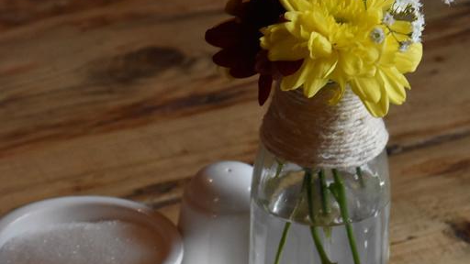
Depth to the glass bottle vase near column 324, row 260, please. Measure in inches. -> Around 29.2 inches.
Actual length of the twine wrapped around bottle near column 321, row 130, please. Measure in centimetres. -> Around 5.1 centimetres.
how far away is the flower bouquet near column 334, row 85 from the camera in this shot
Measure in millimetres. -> Around 691 millimetres.
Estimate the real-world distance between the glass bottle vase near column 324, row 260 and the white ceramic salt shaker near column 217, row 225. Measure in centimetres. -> Around 6.0 centimetres.
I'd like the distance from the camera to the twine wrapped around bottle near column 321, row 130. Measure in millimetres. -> Around 708 millimetres.
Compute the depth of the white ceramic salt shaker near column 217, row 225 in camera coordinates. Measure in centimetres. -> Around 77.6 centimetres.
